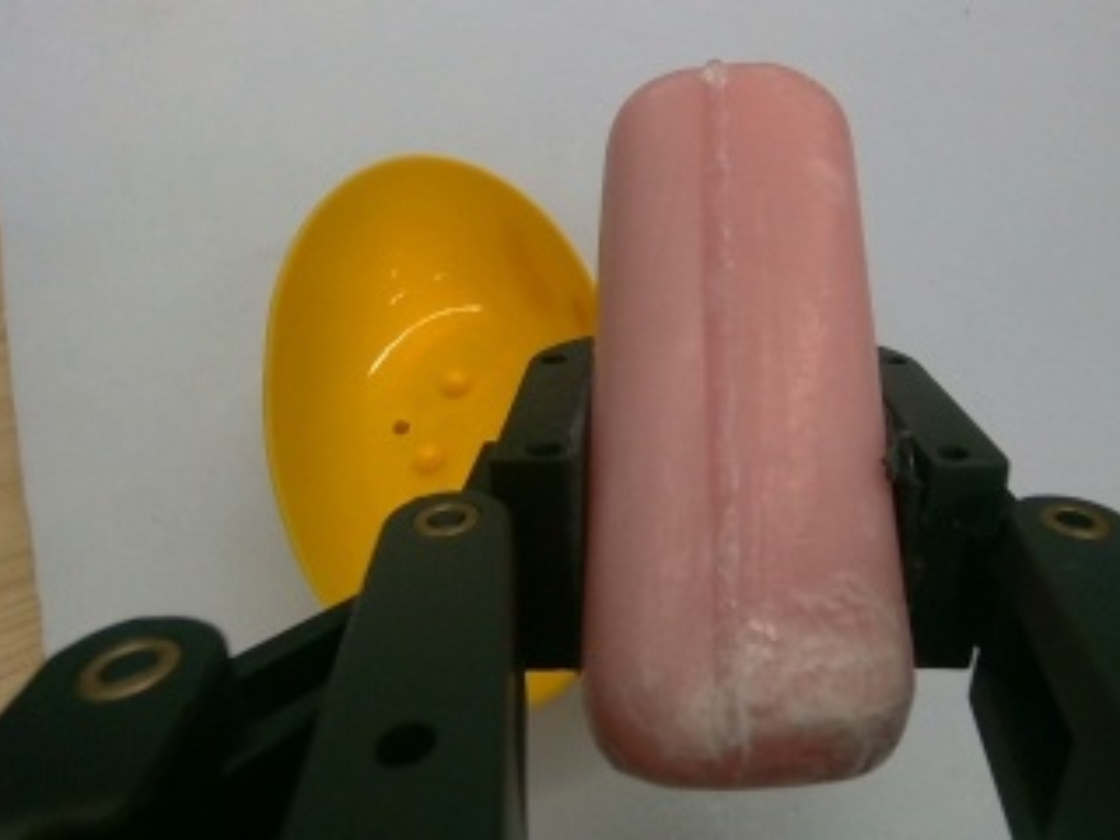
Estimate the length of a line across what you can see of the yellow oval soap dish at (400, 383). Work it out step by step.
Real size ~ 8.3 cm
Edges: (273, 483), (516, 194)
Size in pixels = sqrt((516 - 273)**2 + (483 - 194)**2) = 378 px
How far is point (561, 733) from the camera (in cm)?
17.9
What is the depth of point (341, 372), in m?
0.176
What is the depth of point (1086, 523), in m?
0.075
